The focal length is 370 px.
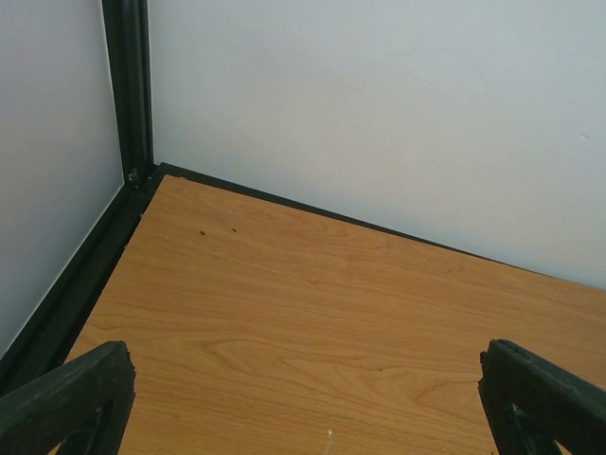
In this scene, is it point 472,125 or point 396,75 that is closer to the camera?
point 396,75

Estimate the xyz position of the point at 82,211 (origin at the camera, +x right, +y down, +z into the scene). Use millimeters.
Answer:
(-235, -18, 398)

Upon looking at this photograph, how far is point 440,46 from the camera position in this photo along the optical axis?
33.8cm

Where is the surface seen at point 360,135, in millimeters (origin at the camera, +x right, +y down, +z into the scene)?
(68, -106, 418)

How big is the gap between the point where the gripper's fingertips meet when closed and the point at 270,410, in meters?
0.250

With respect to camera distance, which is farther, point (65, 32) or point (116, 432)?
point (65, 32)

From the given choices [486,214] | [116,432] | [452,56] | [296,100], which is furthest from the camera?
[486,214]

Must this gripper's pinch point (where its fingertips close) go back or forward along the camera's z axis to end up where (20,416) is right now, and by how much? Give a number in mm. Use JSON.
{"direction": "back", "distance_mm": 36}

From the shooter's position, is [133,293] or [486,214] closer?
[133,293]

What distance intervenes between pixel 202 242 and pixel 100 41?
0.704 ft

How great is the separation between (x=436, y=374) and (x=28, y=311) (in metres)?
0.403

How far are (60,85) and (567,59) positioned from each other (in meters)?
0.441

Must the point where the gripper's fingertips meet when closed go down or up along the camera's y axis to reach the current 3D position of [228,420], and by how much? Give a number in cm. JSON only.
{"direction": "down", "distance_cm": 12.1}

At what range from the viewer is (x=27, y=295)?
13.32 inches

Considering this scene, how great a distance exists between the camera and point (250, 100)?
0.407m

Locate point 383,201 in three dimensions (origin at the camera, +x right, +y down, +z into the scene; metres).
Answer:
(0.109, -0.036, 0.485)

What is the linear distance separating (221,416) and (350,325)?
155 millimetres

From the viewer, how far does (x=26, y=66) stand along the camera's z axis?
0.854ft

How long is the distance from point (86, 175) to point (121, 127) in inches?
2.89

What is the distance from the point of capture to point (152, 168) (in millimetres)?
486

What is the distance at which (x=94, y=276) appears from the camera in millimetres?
383

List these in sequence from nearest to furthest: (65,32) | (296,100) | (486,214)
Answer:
(65,32) → (296,100) → (486,214)

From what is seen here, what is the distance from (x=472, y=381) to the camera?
15.04 inches

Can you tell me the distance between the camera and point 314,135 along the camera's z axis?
1.400 feet

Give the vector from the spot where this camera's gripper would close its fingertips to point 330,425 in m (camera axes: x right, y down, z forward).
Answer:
(0.025, 0.135, 0.223)

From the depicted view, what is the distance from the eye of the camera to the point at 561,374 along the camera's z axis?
7.1cm

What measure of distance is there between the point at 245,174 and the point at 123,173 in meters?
0.157
